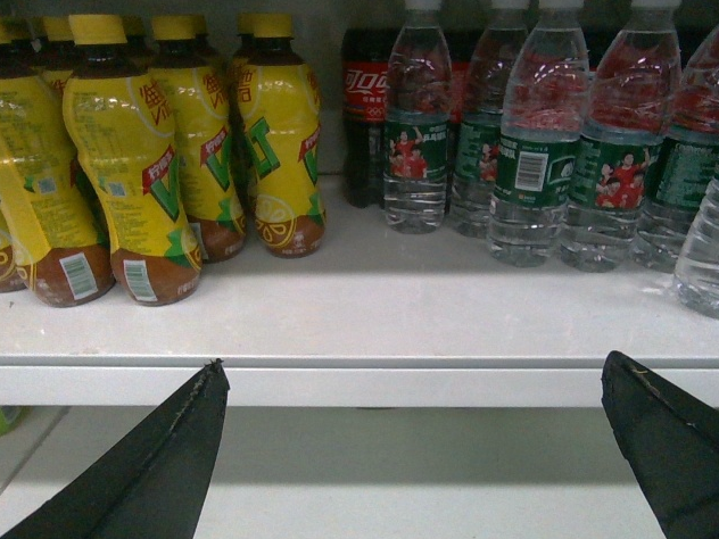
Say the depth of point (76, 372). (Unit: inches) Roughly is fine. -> 13 in.
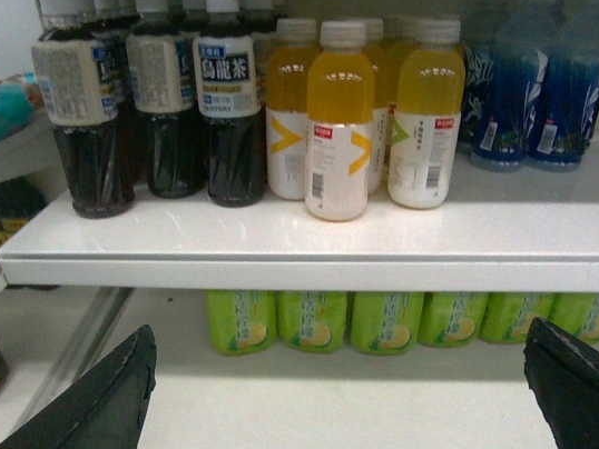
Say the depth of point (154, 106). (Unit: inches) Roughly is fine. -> 18 in.
